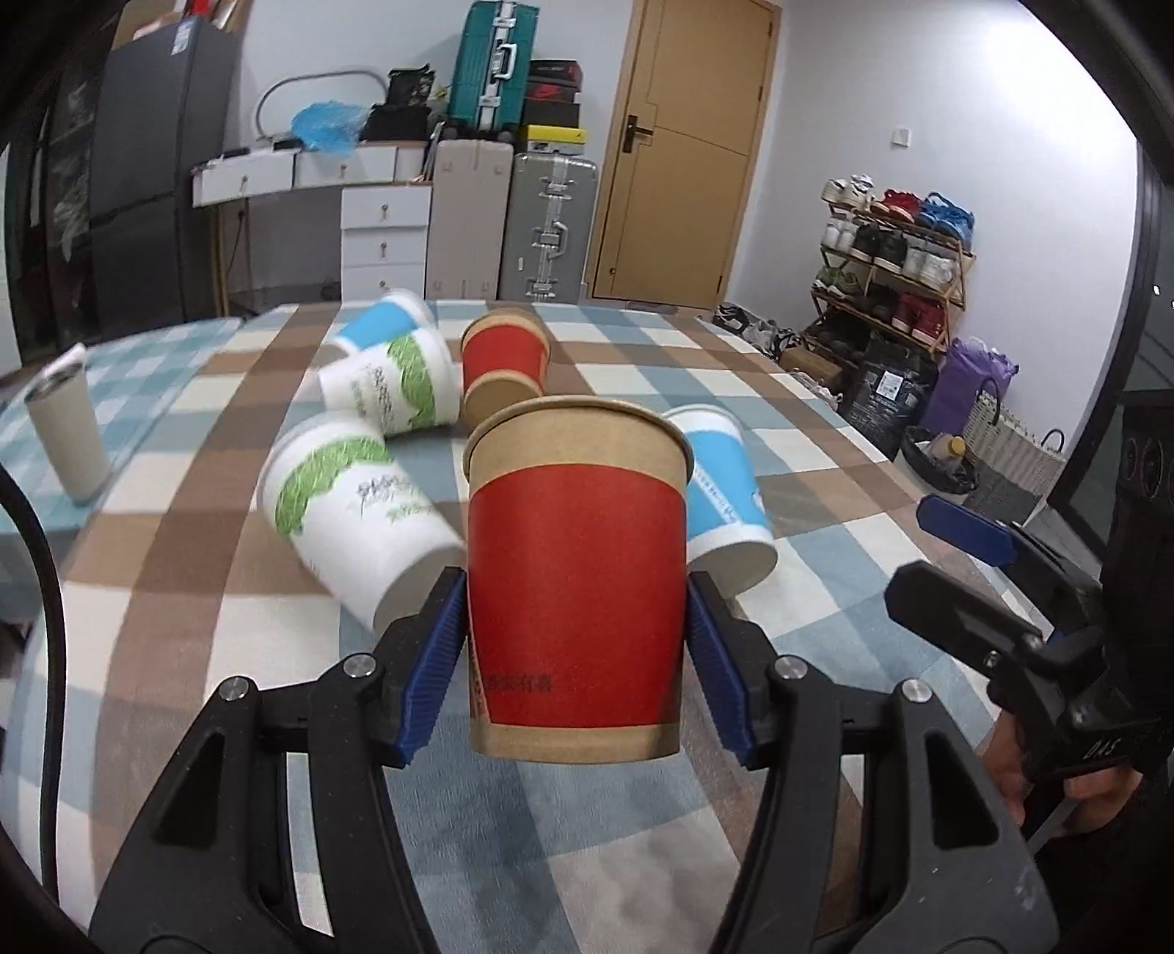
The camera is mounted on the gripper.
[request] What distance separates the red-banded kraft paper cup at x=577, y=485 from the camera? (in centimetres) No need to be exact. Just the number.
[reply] 11
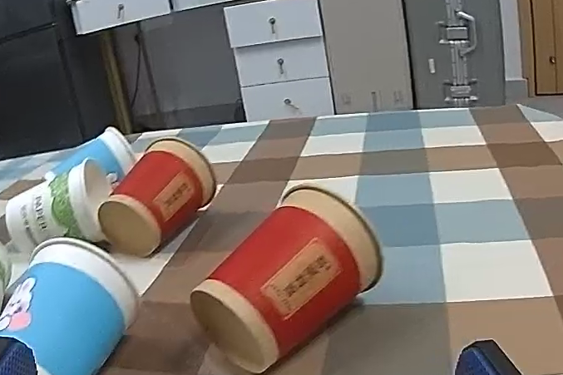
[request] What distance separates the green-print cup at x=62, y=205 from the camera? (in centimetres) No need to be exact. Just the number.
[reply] 39
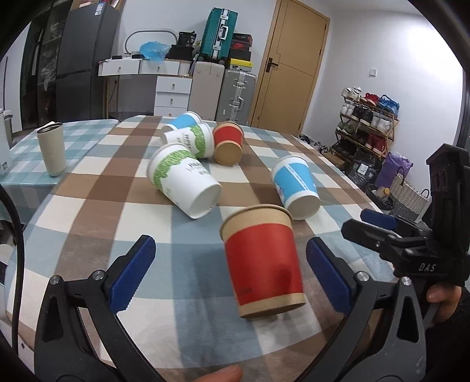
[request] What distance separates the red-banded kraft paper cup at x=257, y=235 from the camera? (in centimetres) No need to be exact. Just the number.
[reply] 13
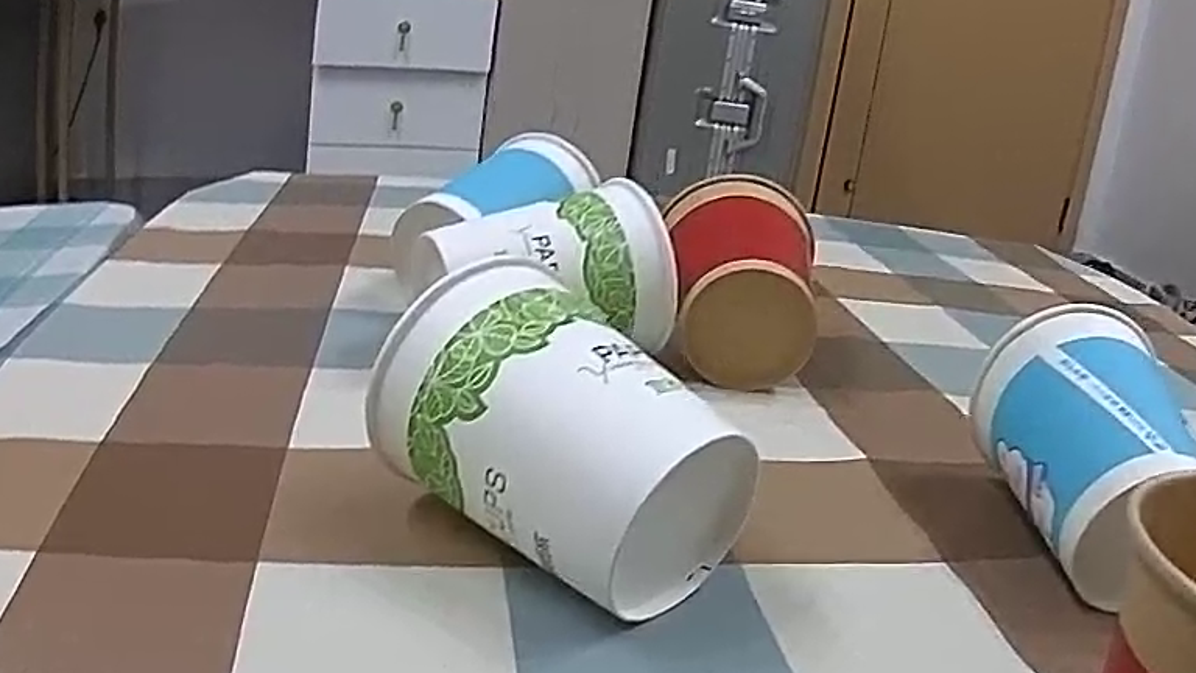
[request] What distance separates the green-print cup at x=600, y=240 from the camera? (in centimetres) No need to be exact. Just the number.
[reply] 34
